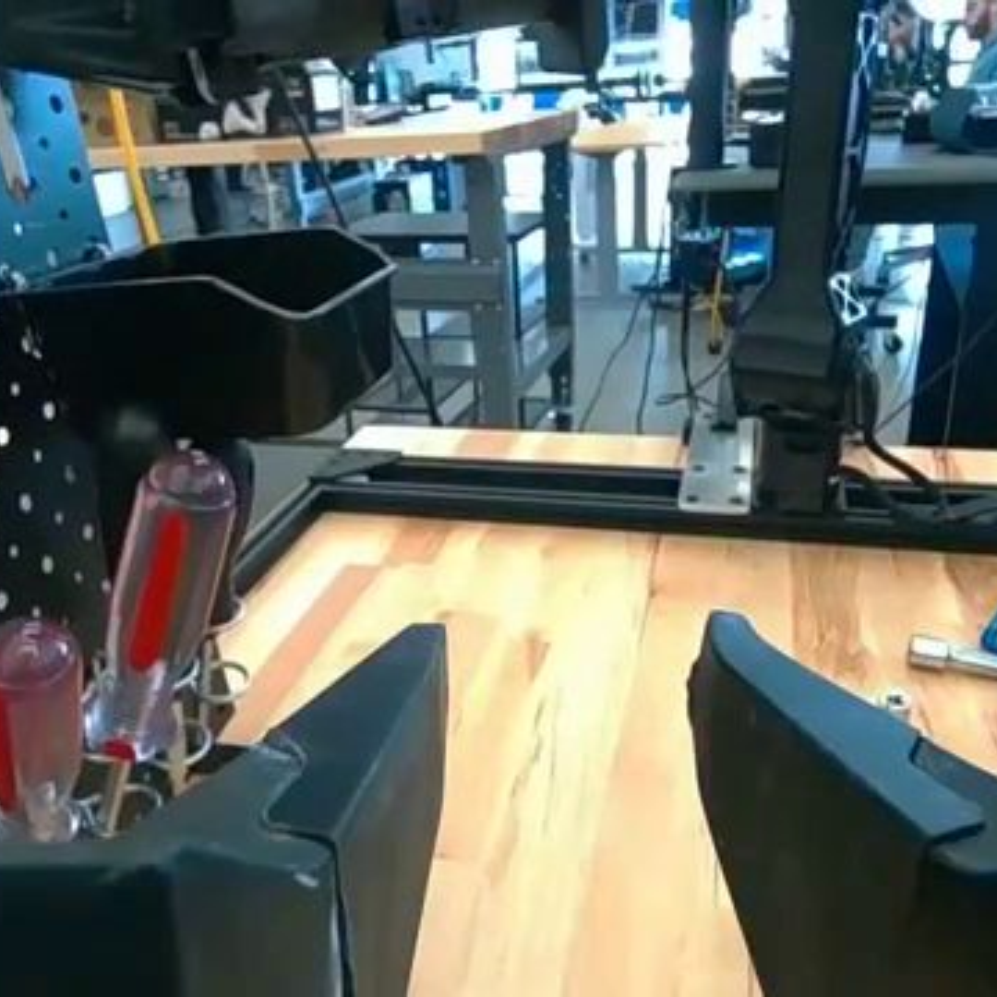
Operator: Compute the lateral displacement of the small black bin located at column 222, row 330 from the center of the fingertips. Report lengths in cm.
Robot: left by 9.5 centimetres
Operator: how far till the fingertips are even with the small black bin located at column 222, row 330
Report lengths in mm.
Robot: 179 millimetres
